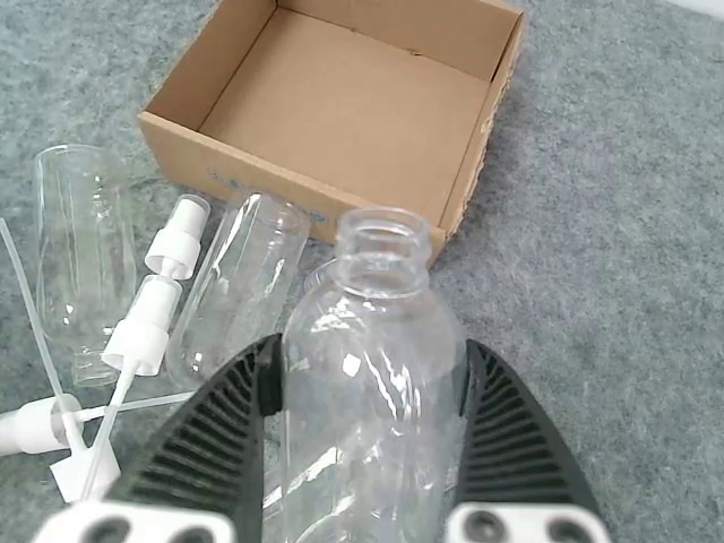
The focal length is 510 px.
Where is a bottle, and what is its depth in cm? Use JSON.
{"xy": [86, 263], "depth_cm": 26.9}
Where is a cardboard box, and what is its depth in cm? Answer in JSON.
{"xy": [335, 106], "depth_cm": 32.8}
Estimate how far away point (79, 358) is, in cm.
24.8
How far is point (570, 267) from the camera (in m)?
0.295
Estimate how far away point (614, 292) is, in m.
0.292
